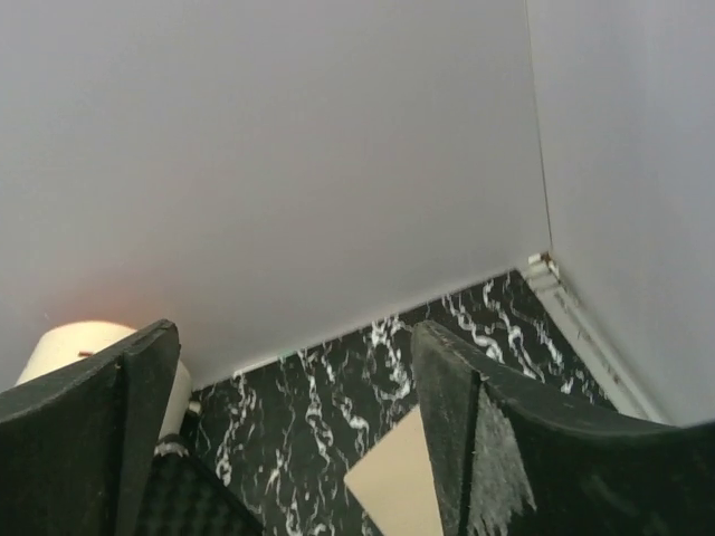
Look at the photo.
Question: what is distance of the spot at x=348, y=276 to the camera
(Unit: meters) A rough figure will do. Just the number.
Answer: 0.78

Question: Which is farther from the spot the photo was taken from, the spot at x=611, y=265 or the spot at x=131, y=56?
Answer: spot at x=611, y=265

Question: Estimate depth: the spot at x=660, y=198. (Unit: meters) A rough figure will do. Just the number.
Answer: 0.46

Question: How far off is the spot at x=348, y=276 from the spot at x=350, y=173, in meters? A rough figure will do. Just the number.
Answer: 0.18

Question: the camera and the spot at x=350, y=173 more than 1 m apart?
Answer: No

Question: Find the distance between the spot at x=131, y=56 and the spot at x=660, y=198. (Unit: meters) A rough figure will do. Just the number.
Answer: 0.56

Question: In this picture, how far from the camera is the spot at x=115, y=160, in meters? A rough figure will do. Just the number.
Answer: 0.60

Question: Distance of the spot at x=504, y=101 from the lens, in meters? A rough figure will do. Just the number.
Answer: 0.64

